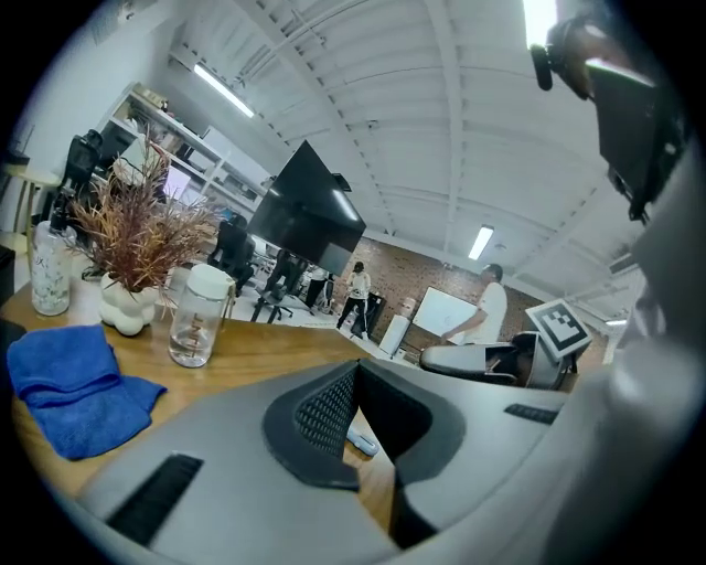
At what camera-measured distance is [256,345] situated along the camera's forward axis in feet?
1.17

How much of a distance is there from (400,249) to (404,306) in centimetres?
145.0

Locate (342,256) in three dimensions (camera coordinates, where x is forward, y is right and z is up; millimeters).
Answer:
(1810, -128, 269)

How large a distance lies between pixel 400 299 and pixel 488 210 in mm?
2495

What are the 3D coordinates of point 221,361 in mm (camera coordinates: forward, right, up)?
(242, -245, -149)

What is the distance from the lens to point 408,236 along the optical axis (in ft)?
13.23

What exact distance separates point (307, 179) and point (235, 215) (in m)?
1.31

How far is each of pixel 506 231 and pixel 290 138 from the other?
13.308 feet

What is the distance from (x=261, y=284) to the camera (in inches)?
125.80

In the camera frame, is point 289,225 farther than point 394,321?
No

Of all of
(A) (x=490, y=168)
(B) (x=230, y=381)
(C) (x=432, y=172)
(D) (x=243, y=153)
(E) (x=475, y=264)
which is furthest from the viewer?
(E) (x=475, y=264)

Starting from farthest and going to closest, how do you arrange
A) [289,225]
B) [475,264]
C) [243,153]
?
[475,264] > [243,153] > [289,225]

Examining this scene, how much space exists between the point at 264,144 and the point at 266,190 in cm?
103.0

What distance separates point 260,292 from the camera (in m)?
1.17

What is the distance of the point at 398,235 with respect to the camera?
4.18 m

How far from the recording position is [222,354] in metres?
0.26

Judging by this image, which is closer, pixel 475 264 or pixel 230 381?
pixel 230 381

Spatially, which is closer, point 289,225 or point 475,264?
point 289,225

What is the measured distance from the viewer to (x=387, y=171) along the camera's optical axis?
2.36 meters

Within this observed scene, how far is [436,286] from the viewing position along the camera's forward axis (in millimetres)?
3562

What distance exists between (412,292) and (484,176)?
2699mm

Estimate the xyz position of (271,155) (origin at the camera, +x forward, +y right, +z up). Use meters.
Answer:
(2.729, -1.682, 2.584)

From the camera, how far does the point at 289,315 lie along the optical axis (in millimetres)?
2702
